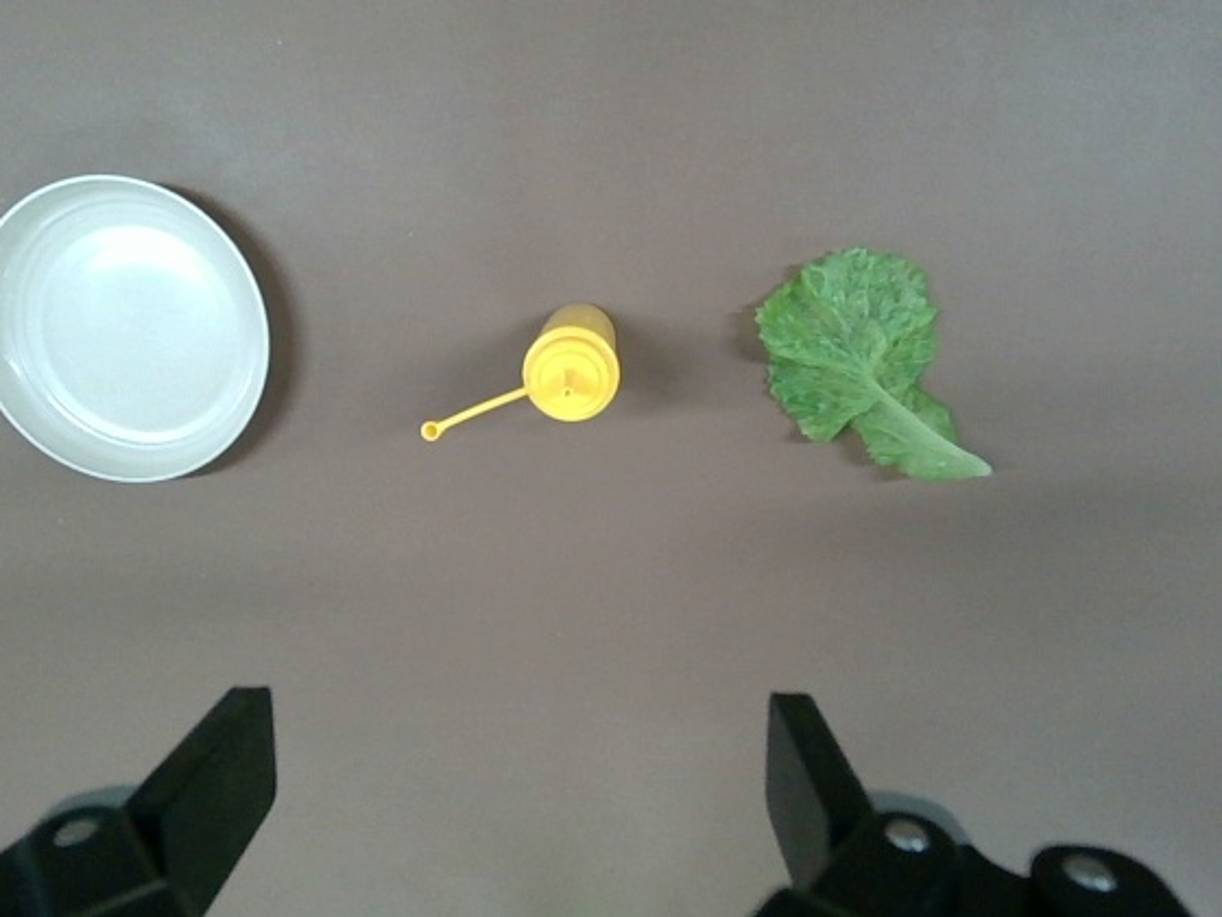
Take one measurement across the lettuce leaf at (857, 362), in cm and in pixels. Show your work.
Actual size ~ 13.9 cm
Edge pixels: (823, 261), (893, 465)
Apparent size = sqrt((893 - 823)**2 + (465 - 261)**2) = 216 px
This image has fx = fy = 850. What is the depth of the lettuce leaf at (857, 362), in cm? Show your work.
Distance from the camera = focal length * actual size / apparent size = 850 * 13.9 / 216 = 54.7 cm
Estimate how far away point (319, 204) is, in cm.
54.5
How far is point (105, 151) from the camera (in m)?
0.54
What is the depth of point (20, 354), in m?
0.56
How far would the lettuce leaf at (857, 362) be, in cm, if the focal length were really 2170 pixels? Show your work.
Distance from the camera = focal length * actual size / apparent size = 2170 * 13.9 / 216 = 139.6 cm
